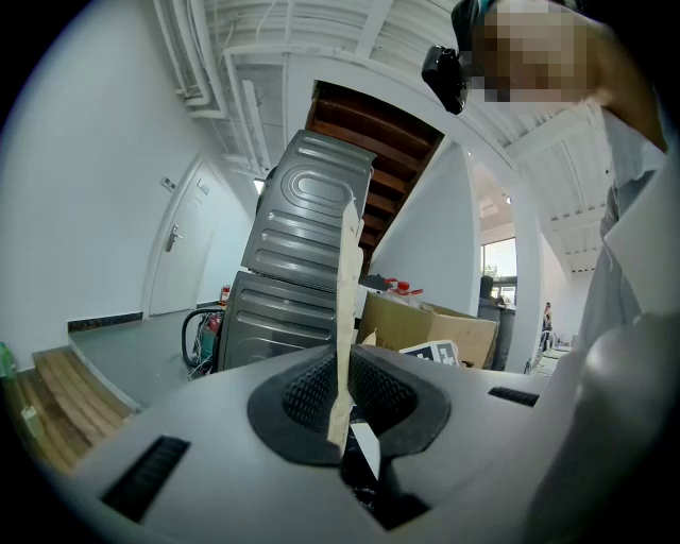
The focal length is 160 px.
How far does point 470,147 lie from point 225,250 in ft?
13.449

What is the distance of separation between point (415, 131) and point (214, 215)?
10.063 ft

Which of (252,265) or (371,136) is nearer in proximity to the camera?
(252,265)

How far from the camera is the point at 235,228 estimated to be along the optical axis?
3074 mm

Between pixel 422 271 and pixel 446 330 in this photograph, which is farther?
pixel 422 271

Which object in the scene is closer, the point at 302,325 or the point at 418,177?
the point at 302,325

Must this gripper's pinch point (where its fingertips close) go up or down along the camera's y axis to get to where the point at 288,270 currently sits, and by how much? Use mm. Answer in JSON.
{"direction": "up", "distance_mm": 40}

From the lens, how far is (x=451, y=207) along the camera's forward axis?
46.94 inches

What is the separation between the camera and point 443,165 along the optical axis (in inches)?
52.82

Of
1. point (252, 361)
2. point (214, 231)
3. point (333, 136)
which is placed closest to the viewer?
point (252, 361)

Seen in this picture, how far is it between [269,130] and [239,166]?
1.000 metres

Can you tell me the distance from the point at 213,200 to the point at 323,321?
2.710 m

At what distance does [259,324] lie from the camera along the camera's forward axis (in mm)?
617

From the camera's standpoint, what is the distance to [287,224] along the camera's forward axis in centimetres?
68.5

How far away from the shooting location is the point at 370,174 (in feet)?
2.734

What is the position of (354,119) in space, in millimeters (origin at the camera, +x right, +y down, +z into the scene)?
(125, -1408, 1201)

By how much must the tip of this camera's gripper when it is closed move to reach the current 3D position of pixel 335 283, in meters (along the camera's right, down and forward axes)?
(-0.035, 0.018, 0.605)

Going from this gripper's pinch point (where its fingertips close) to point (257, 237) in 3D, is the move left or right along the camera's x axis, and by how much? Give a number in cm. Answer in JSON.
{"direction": "left", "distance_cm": 37.3}

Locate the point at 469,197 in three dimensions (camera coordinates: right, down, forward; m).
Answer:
(1.007, -0.554, 1.005)

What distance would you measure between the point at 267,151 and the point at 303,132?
1441 mm

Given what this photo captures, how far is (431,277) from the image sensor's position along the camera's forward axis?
4.139 feet

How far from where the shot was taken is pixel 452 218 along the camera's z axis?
1.164 meters

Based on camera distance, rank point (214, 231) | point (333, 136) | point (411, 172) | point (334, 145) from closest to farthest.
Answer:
1. point (334, 145)
2. point (333, 136)
3. point (411, 172)
4. point (214, 231)

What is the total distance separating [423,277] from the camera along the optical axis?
137.2 cm

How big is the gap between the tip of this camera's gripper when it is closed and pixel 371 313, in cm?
84.3

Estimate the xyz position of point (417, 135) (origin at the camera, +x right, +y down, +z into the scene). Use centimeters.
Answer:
(76.1, -132.6, 125.0)

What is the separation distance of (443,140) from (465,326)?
1775 millimetres
